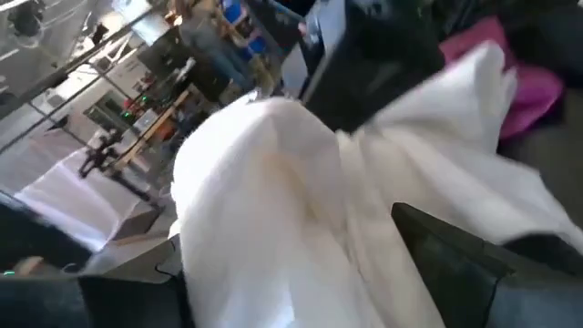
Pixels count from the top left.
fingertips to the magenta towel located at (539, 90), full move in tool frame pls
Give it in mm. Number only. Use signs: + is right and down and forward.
[217, -29, 182]

